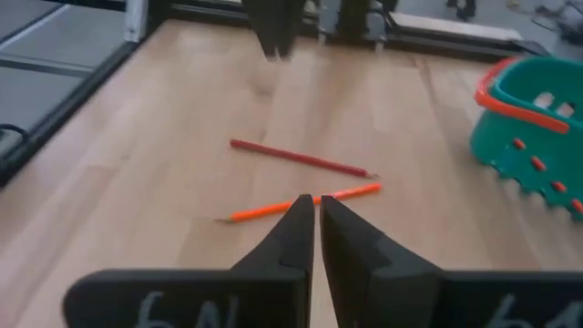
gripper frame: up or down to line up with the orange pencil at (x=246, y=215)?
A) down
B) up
A
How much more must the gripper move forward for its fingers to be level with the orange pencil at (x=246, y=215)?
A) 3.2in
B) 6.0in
B
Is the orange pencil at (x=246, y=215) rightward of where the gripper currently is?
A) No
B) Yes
A
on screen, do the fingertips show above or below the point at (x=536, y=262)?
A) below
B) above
B
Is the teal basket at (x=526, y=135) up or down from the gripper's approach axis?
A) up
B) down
B
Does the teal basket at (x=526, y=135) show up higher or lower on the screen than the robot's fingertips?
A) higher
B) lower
A
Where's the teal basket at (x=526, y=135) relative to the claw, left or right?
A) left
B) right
B
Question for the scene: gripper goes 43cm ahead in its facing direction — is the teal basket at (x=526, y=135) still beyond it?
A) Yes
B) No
B
